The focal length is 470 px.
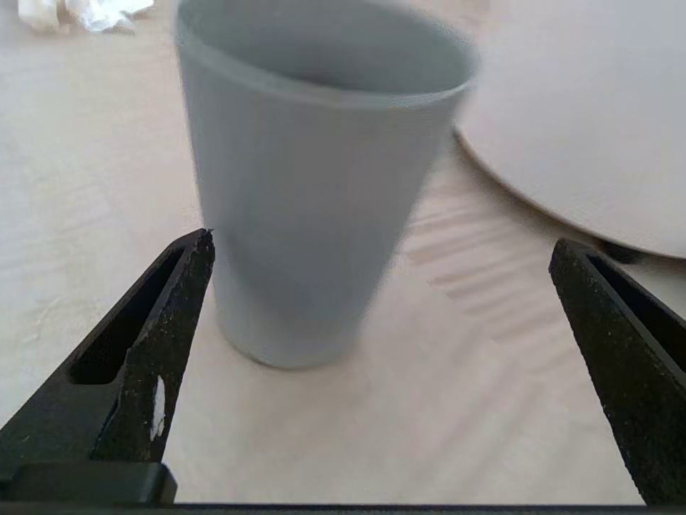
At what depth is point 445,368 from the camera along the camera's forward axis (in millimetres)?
189

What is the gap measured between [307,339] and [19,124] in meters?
0.226

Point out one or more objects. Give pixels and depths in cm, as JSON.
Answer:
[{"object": "cup", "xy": [313, 187], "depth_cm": 11.5}]

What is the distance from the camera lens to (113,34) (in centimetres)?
36.4

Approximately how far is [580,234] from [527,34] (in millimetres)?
116

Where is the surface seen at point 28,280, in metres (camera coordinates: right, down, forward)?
(-0.128, 0.009, 0.185)

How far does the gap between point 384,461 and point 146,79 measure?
30.4 centimetres

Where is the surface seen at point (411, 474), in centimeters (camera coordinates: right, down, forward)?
(2.3, 7.3, 15.5)

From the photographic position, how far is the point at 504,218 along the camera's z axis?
27.5 cm

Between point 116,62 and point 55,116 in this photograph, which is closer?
point 55,116

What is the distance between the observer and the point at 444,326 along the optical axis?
206mm

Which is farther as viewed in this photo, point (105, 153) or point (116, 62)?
point (116, 62)

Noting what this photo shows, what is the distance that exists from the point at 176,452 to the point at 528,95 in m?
0.242

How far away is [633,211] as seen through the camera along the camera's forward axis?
238 millimetres

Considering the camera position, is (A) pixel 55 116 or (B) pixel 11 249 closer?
(B) pixel 11 249

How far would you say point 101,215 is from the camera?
0.722 feet

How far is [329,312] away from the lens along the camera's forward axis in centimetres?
15.6

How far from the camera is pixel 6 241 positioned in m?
0.198
